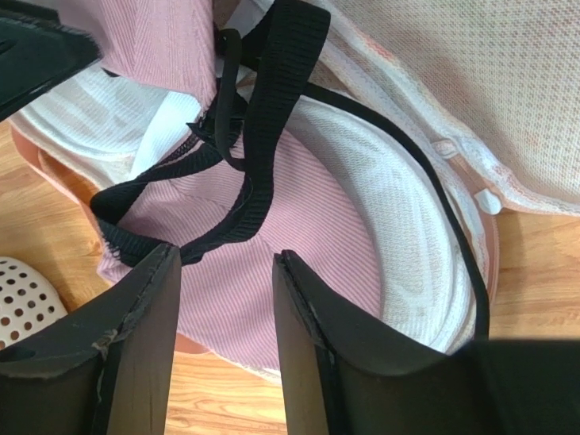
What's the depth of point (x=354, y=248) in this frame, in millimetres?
Approximately 225 millimetres.
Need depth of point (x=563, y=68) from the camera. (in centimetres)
Approximately 18.2 centimetres.
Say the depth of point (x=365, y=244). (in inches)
Approximately 8.8 inches.
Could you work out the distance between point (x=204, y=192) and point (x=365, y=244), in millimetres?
Approximately 74 millimetres.
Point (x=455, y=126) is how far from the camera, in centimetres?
Approximately 18.9 centimetres.
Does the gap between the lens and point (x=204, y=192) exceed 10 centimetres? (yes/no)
Yes.
